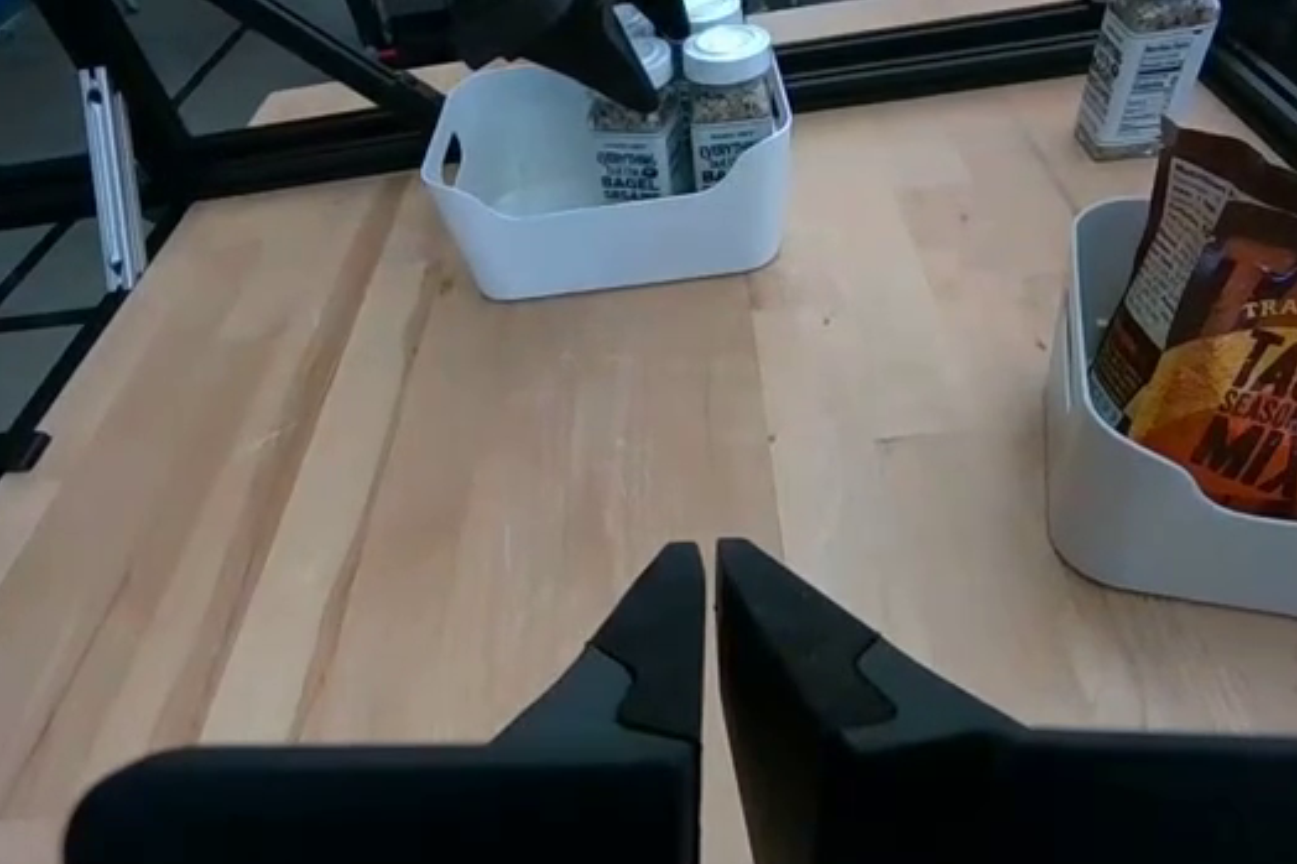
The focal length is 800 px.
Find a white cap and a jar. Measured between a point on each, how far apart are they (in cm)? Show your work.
White cap: pixel (726, 50), depth ≈ 39.9 cm
Jar: pixel (1159, 87), depth ≈ 43.2 cm
Offset across the image ≈ 24.1 cm
Depth offset = 43.2 - 39.9 = 3.3 cm
Straight-line distance = sqrt(offset across the image^2 + depth offset^2) = sqrt(24.1^2 + 3.3^2) = 24.3 cm
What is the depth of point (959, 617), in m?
0.295
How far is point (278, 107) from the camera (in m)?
0.720
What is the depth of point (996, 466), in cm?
33.7
